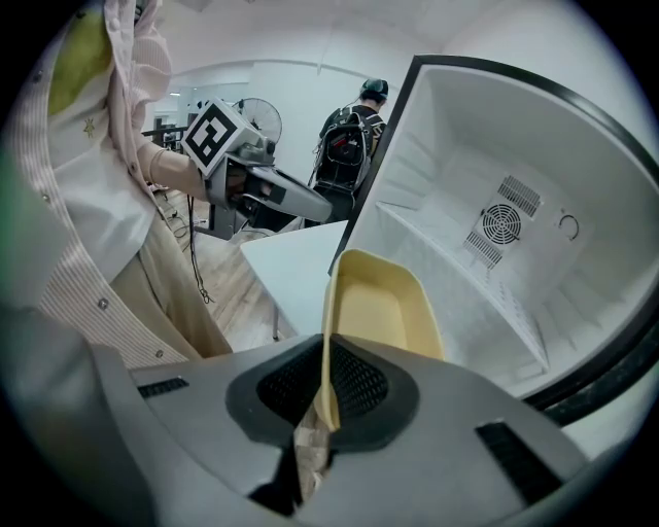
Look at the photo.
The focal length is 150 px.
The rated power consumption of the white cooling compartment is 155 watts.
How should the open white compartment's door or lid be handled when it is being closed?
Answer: Slowly, keeping fingers clear.
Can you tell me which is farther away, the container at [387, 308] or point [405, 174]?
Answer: Point [405, 174]
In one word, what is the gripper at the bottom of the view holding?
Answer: Container
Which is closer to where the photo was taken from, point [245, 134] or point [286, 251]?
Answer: Point [245, 134]
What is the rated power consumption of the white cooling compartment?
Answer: The rated power consumption of the white cooling compartment is 155 watts.
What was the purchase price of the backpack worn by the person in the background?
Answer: Cannot be determined from the photo.
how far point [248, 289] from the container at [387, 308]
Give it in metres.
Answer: 1.226 m
